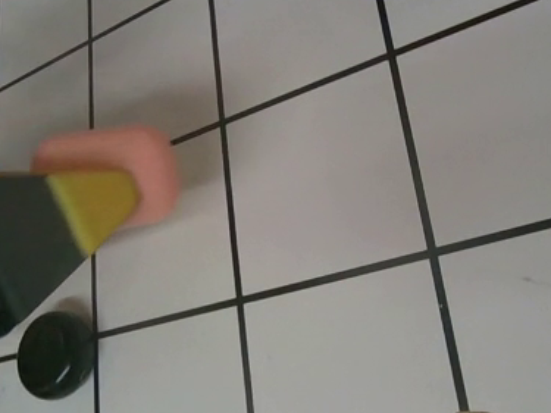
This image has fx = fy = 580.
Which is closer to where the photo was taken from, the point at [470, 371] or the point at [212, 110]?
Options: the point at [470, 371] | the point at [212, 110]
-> the point at [470, 371]
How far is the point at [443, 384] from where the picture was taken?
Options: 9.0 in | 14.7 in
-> 9.0 in
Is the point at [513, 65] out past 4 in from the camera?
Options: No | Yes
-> Yes
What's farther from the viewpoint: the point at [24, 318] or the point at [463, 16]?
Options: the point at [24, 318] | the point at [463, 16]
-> the point at [463, 16]
